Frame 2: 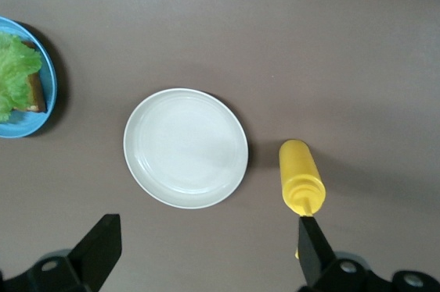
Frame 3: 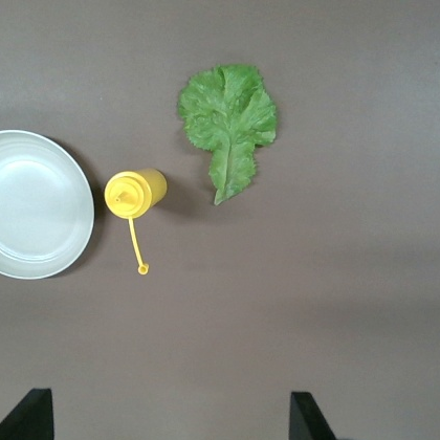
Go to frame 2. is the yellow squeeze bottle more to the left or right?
right
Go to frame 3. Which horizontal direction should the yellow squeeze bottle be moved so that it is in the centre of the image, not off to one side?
right
